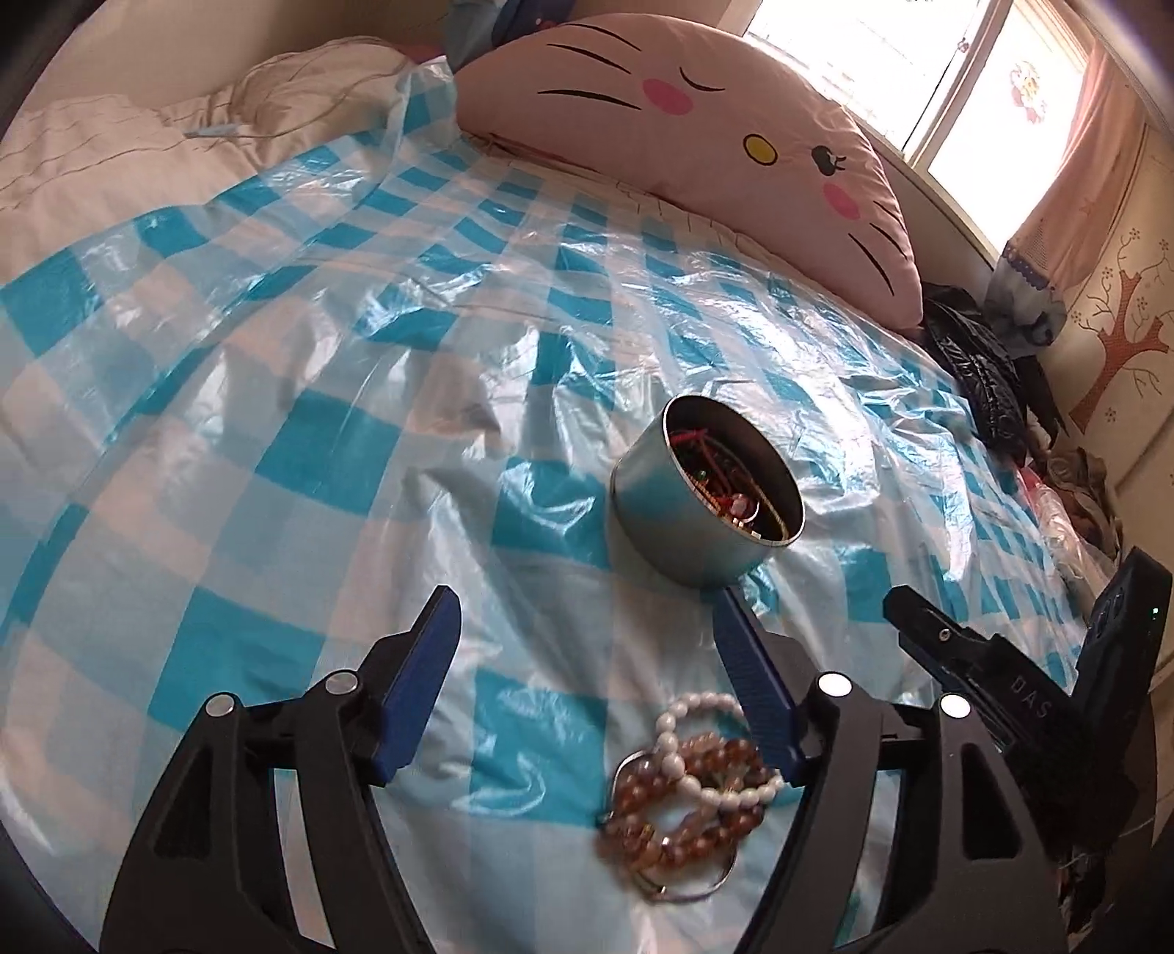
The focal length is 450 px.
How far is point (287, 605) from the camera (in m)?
0.13
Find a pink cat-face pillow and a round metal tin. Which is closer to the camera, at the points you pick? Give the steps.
Pink cat-face pillow: at (698, 132), depth ≈ 61.5 cm
Round metal tin: at (704, 505), depth ≈ 19.1 cm
Comparison: 19.1 < 61.5
Closer: round metal tin
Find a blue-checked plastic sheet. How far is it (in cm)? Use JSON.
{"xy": [293, 439], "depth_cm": 17.5}
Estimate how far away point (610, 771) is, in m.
0.14
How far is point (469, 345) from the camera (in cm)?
25.6
